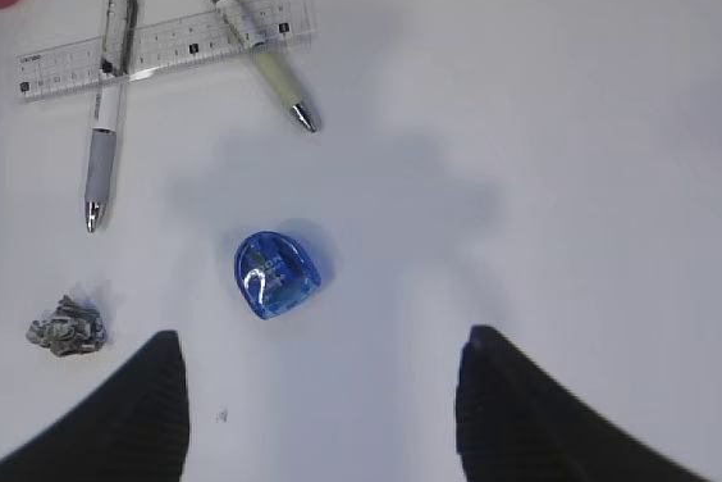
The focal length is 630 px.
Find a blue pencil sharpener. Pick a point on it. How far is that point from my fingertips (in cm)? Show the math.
Where the fingertips would meet: at (317, 346), depth ~ 12.1 cm
Blue pencil sharpener: at (277, 276), depth ~ 30.4 cm
Forward = object depth - fingertip depth = 30.4 - 12.1 = 18.3 cm
Right of the fingertips ~ -2.1 cm
Down from the fingertips ~ 0.5 cm
Total distance = sqrt(forward**2 + right**2 + down**2) = sqrt(18.3**2 + (-2.1)**2 + 0.5**2) = 18.4 cm
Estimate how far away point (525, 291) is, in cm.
29.7
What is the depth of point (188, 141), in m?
0.339
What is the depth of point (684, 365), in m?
0.281
